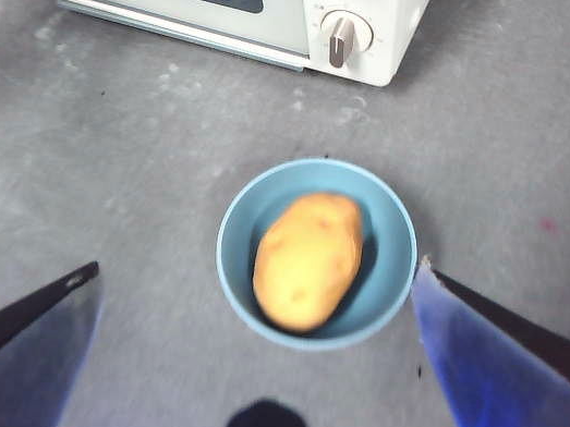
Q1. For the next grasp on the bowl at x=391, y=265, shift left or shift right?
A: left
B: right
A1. B

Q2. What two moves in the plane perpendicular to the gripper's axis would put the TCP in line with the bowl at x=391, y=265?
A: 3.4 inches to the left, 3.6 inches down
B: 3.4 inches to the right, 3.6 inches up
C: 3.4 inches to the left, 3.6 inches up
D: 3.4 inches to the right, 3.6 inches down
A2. D

